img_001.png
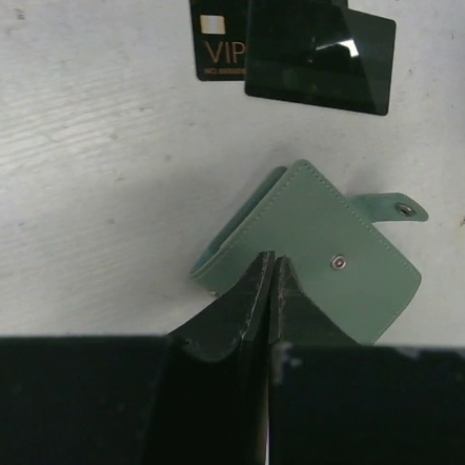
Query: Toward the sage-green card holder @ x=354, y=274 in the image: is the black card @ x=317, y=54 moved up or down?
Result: down
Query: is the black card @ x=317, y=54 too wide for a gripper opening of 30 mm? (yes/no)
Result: yes
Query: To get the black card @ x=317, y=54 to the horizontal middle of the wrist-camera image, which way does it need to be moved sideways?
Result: left
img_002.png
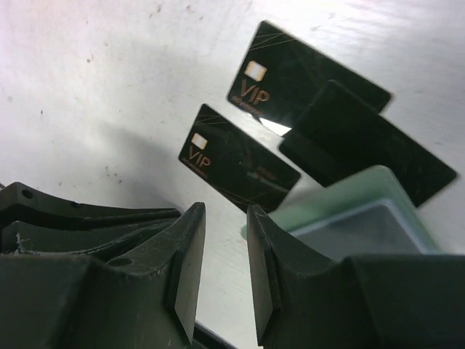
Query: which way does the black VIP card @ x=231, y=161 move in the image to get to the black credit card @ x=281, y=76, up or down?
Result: up
